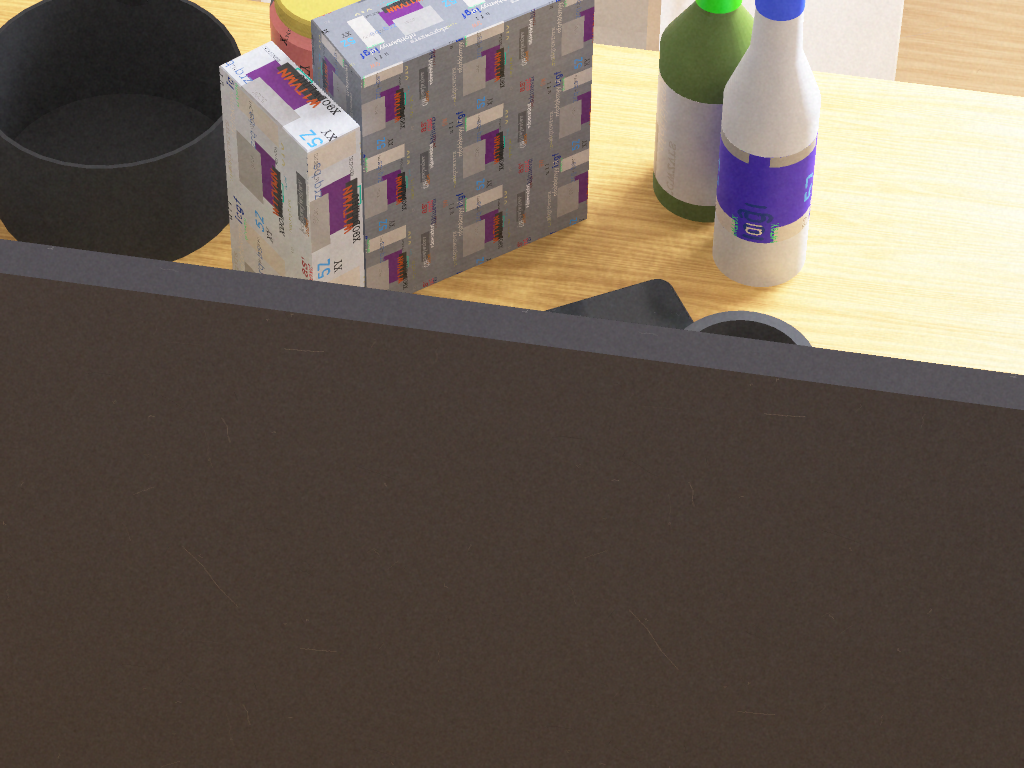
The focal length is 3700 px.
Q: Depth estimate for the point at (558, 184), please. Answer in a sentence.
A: Along the camera's viewing axis, the point at (558, 184) is 236 cm out.
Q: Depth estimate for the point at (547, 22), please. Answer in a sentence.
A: Along the camera's viewing axis, the point at (547, 22) is 225 cm out.
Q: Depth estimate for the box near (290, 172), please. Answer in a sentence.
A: Along the camera's viewing axis, the box near (290, 172) is 221 cm out.
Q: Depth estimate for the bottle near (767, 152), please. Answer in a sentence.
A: Along the camera's viewing axis, the bottle near (767, 152) is 227 cm out.
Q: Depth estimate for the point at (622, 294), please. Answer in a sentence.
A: Along the camera's viewing axis, the point at (622, 294) is 234 cm out.
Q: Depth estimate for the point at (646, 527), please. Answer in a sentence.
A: Along the camera's viewing axis, the point at (646, 527) is 165 cm out.
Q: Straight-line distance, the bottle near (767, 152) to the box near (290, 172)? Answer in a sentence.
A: Going straight from the bottle near (767, 152) to the box near (290, 172) covers 30 cm.
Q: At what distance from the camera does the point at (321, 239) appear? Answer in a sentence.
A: The point at (321, 239) lies at roughly 224 cm from the camera.
